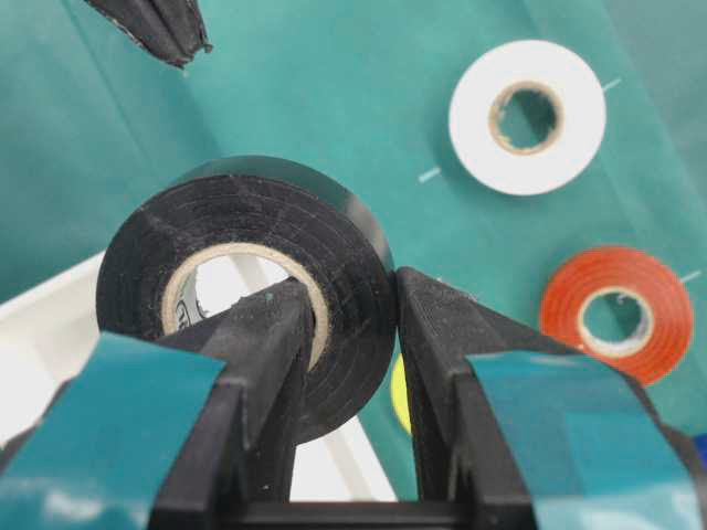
distance between the surface at (563, 188) and the surface at (577, 252) = 0.035 meters
distance from camera to the surface at (559, 391) = 0.081 meters
depth to the surface at (642, 36) = 0.357 meters
the surface at (23, 192) to the surface at (642, 36) dist = 0.388 meters
line length the surface at (314, 495) to the surface at (277, 127) = 0.229 meters
